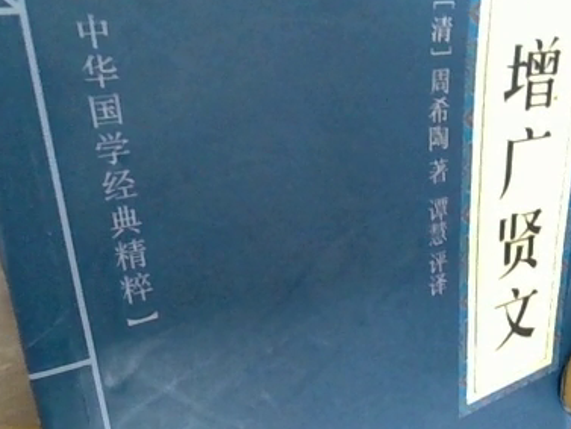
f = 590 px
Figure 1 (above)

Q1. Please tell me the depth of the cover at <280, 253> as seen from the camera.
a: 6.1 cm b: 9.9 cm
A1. b

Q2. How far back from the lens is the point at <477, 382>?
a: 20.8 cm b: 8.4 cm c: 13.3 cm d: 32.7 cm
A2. c

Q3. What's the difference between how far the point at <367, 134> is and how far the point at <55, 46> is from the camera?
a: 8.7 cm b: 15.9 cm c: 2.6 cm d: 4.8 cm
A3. c

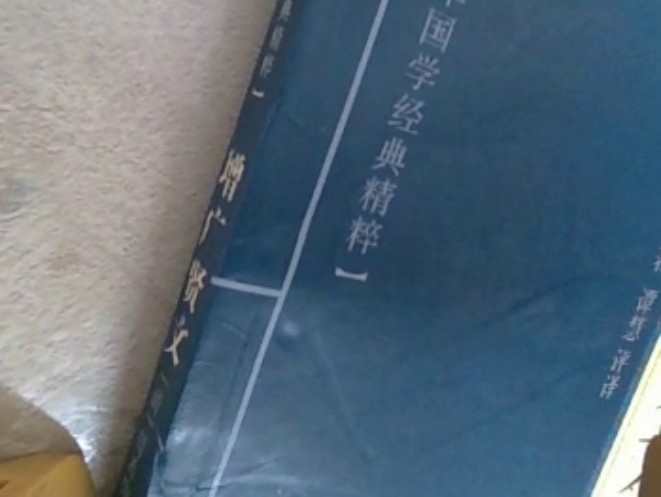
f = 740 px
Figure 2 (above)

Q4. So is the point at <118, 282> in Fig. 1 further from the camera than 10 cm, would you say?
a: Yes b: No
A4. b

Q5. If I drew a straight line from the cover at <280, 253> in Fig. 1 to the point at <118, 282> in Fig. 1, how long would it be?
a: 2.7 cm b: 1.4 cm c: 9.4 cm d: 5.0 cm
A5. a

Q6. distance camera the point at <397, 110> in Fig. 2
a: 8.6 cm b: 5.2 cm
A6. a

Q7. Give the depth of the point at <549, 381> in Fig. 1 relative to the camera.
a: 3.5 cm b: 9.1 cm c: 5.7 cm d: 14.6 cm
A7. d

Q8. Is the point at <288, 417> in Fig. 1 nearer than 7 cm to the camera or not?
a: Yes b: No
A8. b

